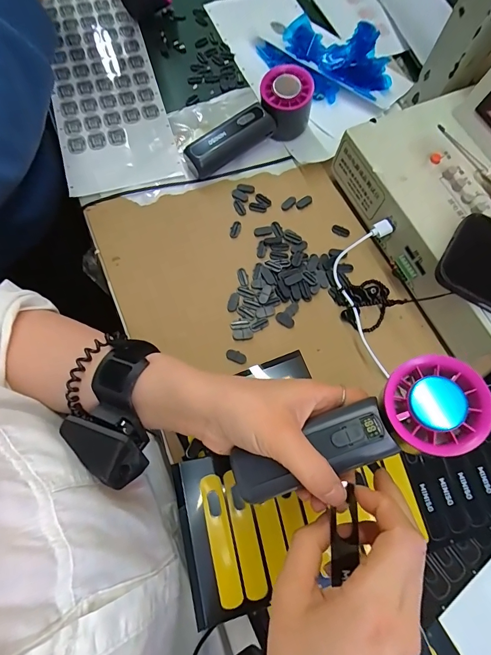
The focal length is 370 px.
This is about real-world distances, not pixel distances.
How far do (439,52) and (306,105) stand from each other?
0.495 feet

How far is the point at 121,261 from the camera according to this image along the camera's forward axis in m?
0.381

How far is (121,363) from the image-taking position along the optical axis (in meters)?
0.259

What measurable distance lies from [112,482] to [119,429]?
33 millimetres

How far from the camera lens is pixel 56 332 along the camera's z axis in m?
0.309

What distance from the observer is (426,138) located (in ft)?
1.204

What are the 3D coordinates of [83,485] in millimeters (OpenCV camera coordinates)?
(-102, 99, 232)

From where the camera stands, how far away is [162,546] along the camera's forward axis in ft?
0.893

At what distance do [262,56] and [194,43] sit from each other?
0.311 feet

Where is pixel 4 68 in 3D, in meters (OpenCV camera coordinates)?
(-0.199, -0.213, 0.305)

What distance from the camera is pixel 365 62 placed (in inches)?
17.96

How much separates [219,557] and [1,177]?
1.195 ft

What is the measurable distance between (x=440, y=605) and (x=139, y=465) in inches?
10.24

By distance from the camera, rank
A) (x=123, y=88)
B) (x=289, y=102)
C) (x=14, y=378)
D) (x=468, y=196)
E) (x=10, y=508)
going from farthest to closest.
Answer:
(x=123, y=88) → (x=289, y=102) → (x=468, y=196) → (x=14, y=378) → (x=10, y=508)

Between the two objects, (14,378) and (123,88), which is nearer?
(14,378)

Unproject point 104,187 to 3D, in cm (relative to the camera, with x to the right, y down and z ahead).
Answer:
(-15.2, -15.1, 39.9)

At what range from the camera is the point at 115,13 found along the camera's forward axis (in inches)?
19.95

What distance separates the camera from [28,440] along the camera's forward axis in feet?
0.732

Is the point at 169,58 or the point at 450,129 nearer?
the point at 450,129

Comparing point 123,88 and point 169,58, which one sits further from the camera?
point 169,58

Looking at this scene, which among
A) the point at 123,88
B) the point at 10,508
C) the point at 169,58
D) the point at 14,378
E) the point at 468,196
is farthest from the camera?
the point at 169,58

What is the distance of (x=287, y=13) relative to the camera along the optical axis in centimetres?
54.3

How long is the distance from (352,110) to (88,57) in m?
0.351
